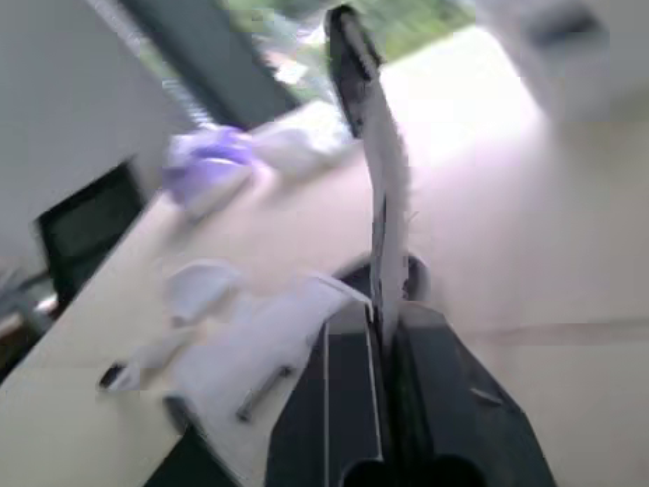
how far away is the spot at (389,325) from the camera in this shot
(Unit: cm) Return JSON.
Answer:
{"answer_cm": 7.8}
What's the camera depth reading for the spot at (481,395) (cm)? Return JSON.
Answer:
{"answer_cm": 6.6}
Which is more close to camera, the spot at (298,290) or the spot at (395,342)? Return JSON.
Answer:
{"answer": "spot at (395,342)"}
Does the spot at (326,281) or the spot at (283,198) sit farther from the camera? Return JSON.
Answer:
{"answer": "spot at (283,198)"}
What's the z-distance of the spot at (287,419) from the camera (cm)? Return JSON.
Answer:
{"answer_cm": 6.8}
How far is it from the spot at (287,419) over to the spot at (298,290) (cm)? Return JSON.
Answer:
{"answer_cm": 18.8}
